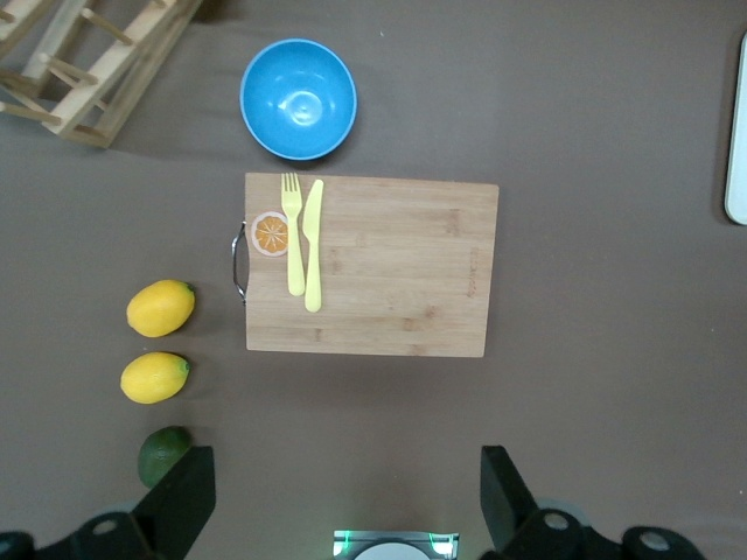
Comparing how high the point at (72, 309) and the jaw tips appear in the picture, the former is higher.
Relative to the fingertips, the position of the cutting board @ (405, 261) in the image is higher.
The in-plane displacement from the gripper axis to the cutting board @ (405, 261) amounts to 4.7 centimeters to the right and 5.4 centimeters up.
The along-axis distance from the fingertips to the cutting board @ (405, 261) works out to 44.3 centimeters.
